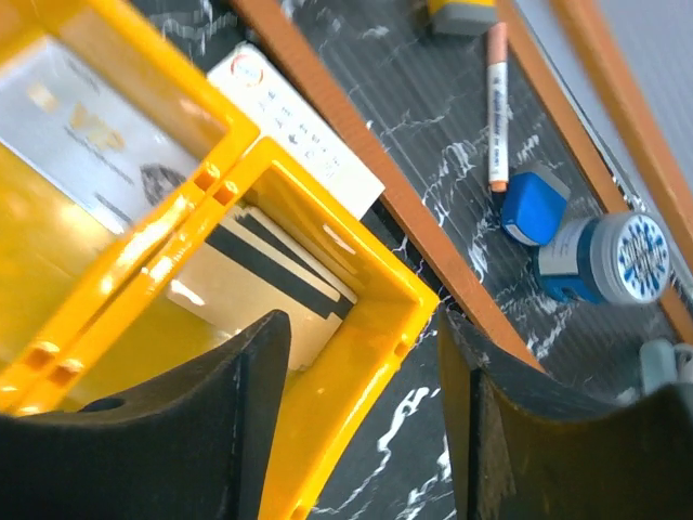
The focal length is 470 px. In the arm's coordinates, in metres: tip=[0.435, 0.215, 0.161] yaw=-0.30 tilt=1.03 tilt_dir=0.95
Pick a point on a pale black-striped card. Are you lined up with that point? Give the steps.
Pale black-striped card: pixel (261, 271)
Going straight down, the gripper lands at: (256, 312)
Gap right in the image ≈ 0.001 m
Gap up in the image ≈ 0.024 m
Image right, in the arm's axes = (cos(yaw), sin(yaw)) = (cos(-0.30), sin(-0.30)) = (0.955, -0.296)
Image up, in the arm's axes = (-sin(yaw), cos(yaw)) = (0.296, 0.955)
Move = gap right · image right + gap up · image up = 0.001 · (0.955, -0.296) + 0.024 · (0.296, 0.955) = (0.008, 0.023) m
Target = tip + move = (0.435, 0.215) + (0.008, 0.023) = (0.443, 0.238) m
Length of the move = √(0.008² + 0.023²) = 0.024 m
Lined up (within 0.02 m)? 0.024 ≥ 0.02, so no
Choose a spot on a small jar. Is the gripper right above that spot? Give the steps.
Small jar: pixel (607, 258)
Going straight down, the gripper lands at: (256, 312)
Gap right in the image ≈ 0.208 m
Gap up in the image ≈ 0.034 m
Image right, in the arm's axes = (cos(yaw), sin(yaw)) = (cos(-0.30), sin(-0.30)) = (0.955, -0.296)
Image up, in the arm's axes = (-sin(yaw), cos(yaw)) = (0.296, 0.955)
Move = gap right · image right + gap up · image up = 0.208 · (0.955, -0.296) + 0.034 · (0.296, 0.955) = (0.209, -0.029) m
Target = tip + move = (0.435, 0.215) + (0.209, -0.029) = (0.644, 0.186) m
Length of the move = √(0.209² + (-0.029)²) = 0.211 m
Lined up (within 0.02 m)? 0.211 ≥ 0.02, so no
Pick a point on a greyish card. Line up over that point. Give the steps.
Greyish card: pixel (66, 130)
Going straight down, the gripper lands at: (256, 312)
Gap right in the image ≈ -0.097 m
Gap up in the image ≈ 0.091 m
Image right, in the arm's axes = (cos(yaw), sin(yaw)) = (cos(-0.30), sin(-0.30)) = (0.955, -0.296)
Image up, in the arm's axes = (-sin(yaw), cos(yaw)) = (0.296, 0.955)
Move = gap right · image right + gap up · image up = -0.097 · (0.955, -0.296) + 0.091 · (0.296, 0.955) = (-0.066, 0.116) m
Target = tip + move = (0.435, 0.215) + (-0.066, 0.116) = (0.369, 0.331) m
Length of the move = √((-0.066)² + 0.116²) = 0.133 m
Already lined up (within 0.02 m)? 0.133 ≥ 0.02, so no
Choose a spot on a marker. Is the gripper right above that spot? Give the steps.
Marker: pixel (496, 103)
Going straight down, the gripper lands at: (256, 312)
Gap right in the image ≈ 0.161 m
Gap up in the image ≈ 0.148 m
Image right, in the arm's axes = (cos(yaw), sin(yaw)) = (cos(-0.30), sin(-0.30)) = (0.955, -0.296)
Image up, in the arm's axes = (-sin(yaw), cos(yaw)) = (0.296, 0.955)
Move = gap right · image right + gap up · image up = 0.161 · (0.955, -0.296) + 0.148 · (0.296, 0.955) = (0.198, 0.094) m
Target = tip + move = (0.435, 0.215) + (0.198, 0.094) = (0.633, 0.309) m
Length of the move = √(0.198² + 0.094²) = 0.219 m
Lined up (within 0.02 m)? 0.219 ≥ 0.02, so no
